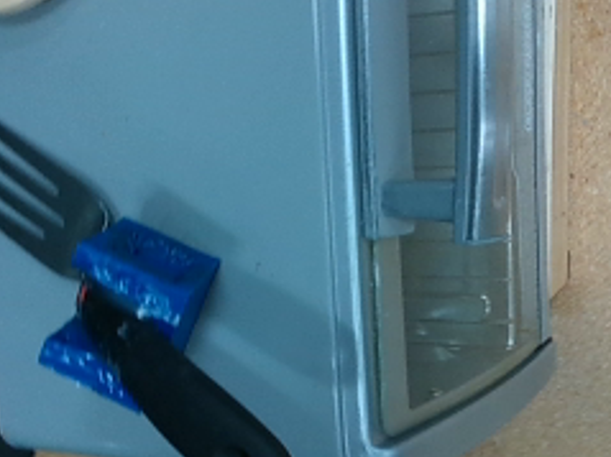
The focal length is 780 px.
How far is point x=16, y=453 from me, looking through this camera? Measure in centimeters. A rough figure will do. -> 70 cm
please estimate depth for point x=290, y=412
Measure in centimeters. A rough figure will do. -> 30 cm
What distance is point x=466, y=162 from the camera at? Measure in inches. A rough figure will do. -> 10 in
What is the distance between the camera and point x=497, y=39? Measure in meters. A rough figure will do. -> 0.24 m
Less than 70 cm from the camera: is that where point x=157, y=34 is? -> yep
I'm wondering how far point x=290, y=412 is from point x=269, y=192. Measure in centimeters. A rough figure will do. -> 8 cm
